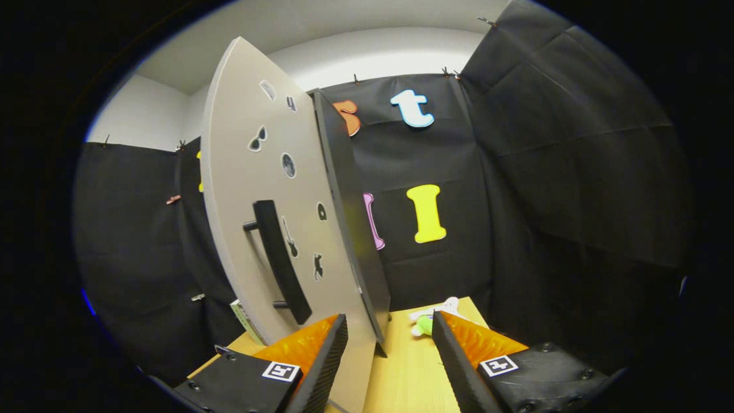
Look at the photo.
Input: Camera distance of the spot at (326,150)? Answer in a sentence.
Output: The camera is separated from the spot at (326,150) by 46.8 cm.
Input: I need to know: is the spot at (470,198) nearer the camera than the spot at (288,248) is? (Y/N)
Output: N
Input: i need the depth for the spot at (234,321)
Answer in a sentence.
Output: The estimated depth of the spot at (234,321) from the camera is 80.1 cm.
Input: Which one's nearer, the spot at (231,173) or the spot at (343,287)? Answer in a sentence.
Output: Between the spot at (231,173) and the spot at (343,287), the one that comes first in depth is the spot at (231,173).
Input: What is the depth value of the spot at (273,278)? Answer in a sentence.
Output: The estimated depth of the spot at (273,278) from the camera is 19.6 cm.
Input: Compute the norm of the vector from the spot at (234,321) to the spot at (288,248). Answer in a sentence.
Output: The Euclidean distance from the spot at (234,321) to the spot at (288,248) measures 102.7 cm.
